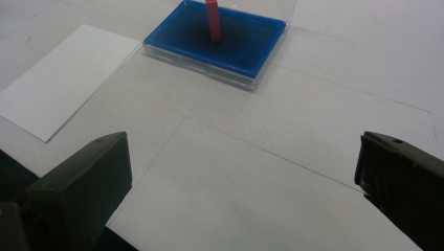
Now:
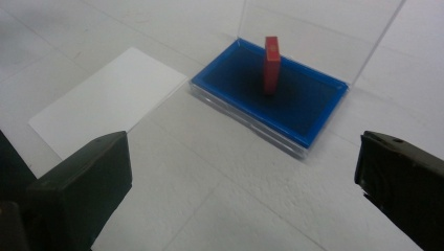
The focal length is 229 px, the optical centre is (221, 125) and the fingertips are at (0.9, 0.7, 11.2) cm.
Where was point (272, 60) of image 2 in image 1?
[212, 10]
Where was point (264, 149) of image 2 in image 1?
[218, 88]
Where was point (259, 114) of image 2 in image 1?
[209, 58]
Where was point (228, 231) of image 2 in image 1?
[193, 158]
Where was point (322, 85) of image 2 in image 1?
[263, 26]
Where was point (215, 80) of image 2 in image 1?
[167, 37]
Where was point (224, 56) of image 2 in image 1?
[173, 17]
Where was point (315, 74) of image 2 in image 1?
[256, 18]
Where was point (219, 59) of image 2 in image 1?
[168, 19]
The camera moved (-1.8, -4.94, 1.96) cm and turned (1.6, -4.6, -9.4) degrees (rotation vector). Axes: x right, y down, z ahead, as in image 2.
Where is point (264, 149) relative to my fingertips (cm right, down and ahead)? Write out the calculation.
Match in image 1: (218, 88)
Lens distortion: small
With the camera's turn undone = (218, 88) rotated by (-1.6, 4.6, 9.4) degrees = (242, 96)
Shift in y = 96 - 149 = -53 px
Pixels from centre = 96 - 125 = -29 px
Depth = (focal length × move down - pixels from centre × move ahead) / shift = (229 × (-4.94) - (-29) × 1.96) / (-53) = (-1131.26 - (-56.84)) / (-53) = -1074.42 / (-53) = 20.3 cm
Right of the camera = (x - centre x) × depth / focal length = (264 - 221) × 20.3 / 229 = 3.8 cm
Down from the camera = (y - centre y) × depth / focal length = (149 - 125) × 20.3 / 229 = 2.1 cm
Offset = (right, down, depth) - fingertips = (3.8, 2.1, 20.3) - (0.9, 0.7, 11.2) = (2.9, 1.4, 9.1) cm
Would closing now pinch that exact spot? no
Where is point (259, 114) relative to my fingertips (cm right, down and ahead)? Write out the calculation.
Match in image 1: (209, 58)
Lens distortion: small
With the camera's turn undone = (209, 58) rotated by (-1.6, 4.6, 9.4) degrees = (238, 65)
Shift in y = 65 - 114 = -49 px
Pixels from centre = 65 - 125 = -60 px
Depth = (focal length × move down - pixels from centre × move ahead) / shift = (229 × (-4.94) - (-60) × 1.96) / (-49) = (-1131.26 - (-117.6)) / (-49) = -1013.66 / (-49) = 20.7 cm
Right of the camera = (x - centre x) × depth / focal length = (259 - 221) × 20.7 / 229 = 3.4 cm
Down from the camera = (y - centre y) × depth / focal length = (114 - 125) × 20.7 / 229 = -1.0 cm
Offset = (right, down, depth) - fingertips = (3.4, -1.0, 20.7) - (0.9, 0.7, 11.2) = (2.5, -1.7, 9.5) cm
Would closing now pinch that exact spot? no
